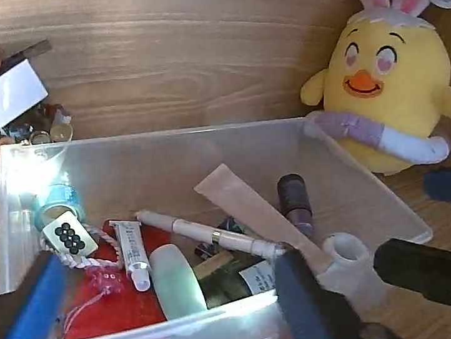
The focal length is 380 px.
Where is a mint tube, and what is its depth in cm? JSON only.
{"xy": [178, 278], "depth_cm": 21.8}
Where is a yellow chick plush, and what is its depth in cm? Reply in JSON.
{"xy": [388, 92], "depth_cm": 32.7}
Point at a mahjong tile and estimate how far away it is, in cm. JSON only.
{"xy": [69, 234], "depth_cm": 25.2}
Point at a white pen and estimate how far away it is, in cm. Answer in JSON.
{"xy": [207, 232], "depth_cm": 25.2}
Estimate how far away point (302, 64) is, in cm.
43.9
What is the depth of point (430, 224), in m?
0.325
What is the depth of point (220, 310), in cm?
16.1
